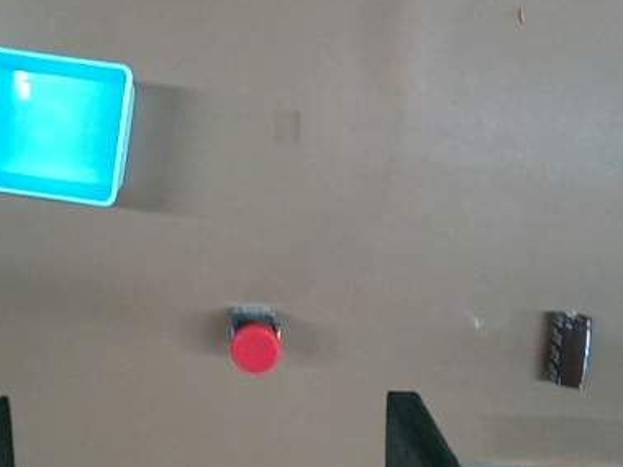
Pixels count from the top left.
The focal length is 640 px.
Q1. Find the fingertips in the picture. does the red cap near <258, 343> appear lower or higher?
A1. higher

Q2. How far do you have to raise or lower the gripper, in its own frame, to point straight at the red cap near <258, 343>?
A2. down 10.1 cm

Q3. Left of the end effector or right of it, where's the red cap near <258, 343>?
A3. right

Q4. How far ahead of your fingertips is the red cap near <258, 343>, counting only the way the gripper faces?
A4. 32.0 cm

